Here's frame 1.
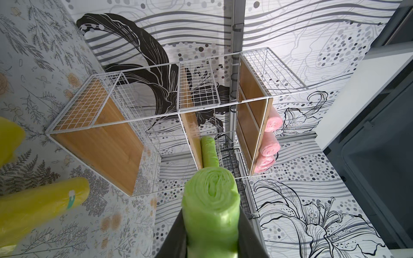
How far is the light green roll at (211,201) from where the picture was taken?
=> roughly 67 mm
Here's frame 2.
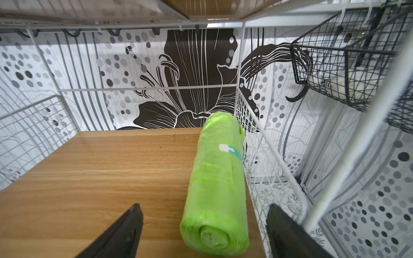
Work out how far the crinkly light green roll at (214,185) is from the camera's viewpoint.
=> roughly 106 mm
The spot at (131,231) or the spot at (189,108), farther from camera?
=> the spot at (189,108)
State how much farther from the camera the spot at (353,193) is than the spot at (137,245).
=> roughly 253 mm
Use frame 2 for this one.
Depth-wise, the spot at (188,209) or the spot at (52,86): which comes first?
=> the spot at (188,209)
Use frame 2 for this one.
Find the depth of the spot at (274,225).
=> roughly 87 mm
